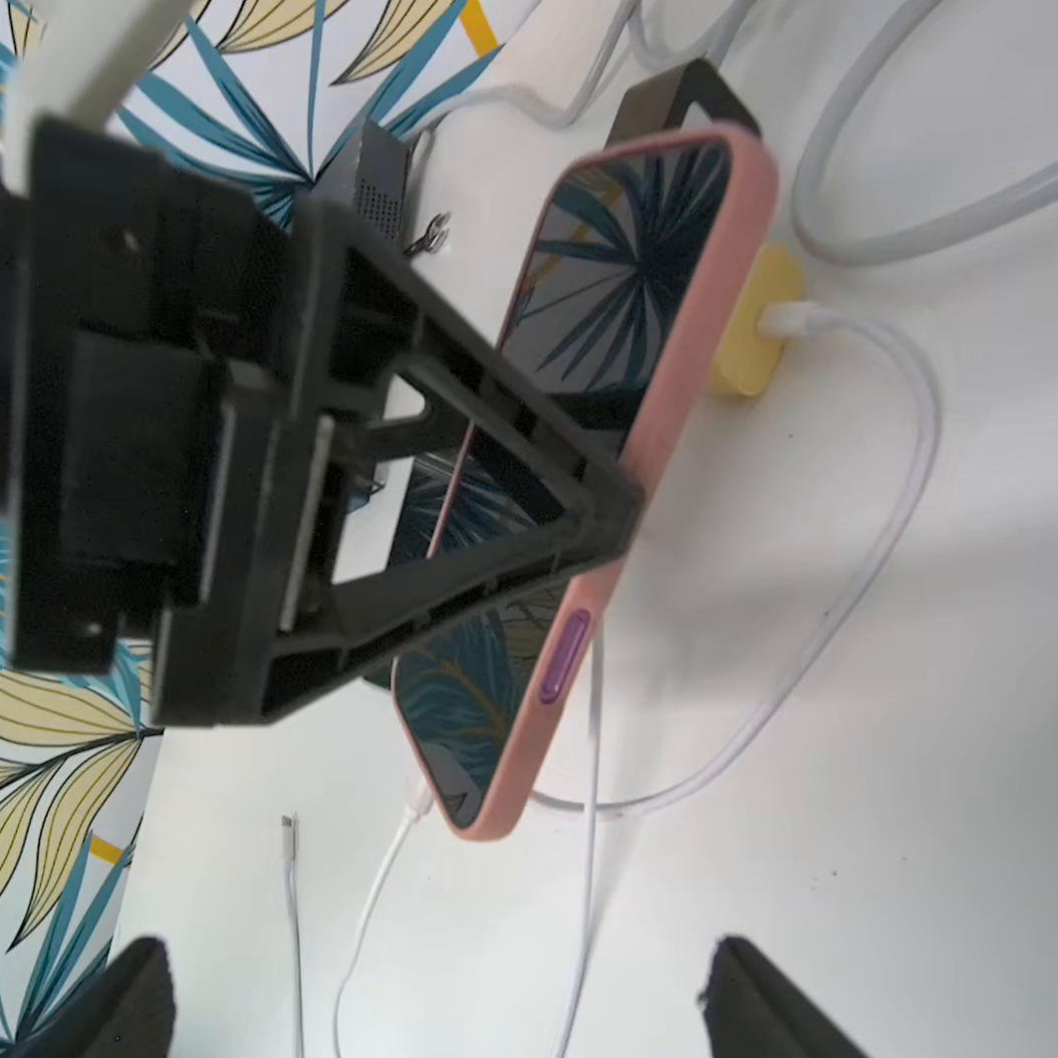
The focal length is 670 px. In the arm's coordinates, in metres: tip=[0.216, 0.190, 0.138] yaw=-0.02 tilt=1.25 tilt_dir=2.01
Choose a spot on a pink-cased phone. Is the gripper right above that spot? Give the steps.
Pink-cased phone: at (745, 209)
Where the gripper would land: (862, 1002)
Offset right in the picture: about 0.064 m (measured in the arm's xy plane; from this camera angle, the point appears left of the landing spot)
Offset up in the picture: about 0.109 m
Picture right, in the arm's axes = (cos(yaw), sin(yaw)) = (cos(-0.02), sin(-0.02)) = (1.000, -0.020)
Picture up, in the arm's axes = (-sin(yaw), cos(yaw)) = (0.020, 1.000)
Move = offset right * picture right + offset up * picture up = 0.064 * (1.000, -0.020) + 0.109 * (0.020, 1.000) = (0.066, 0.108) m
Goal = tip + move = (0.216, 0.190) + (0.066, 0.108) = (0.282, 0.298) m
Distance to move = sqrt(0.066^2 + 0.108^2) = 0.127 m
Lined up (within 0.02 m)? 0.127 >= 0.02, so no
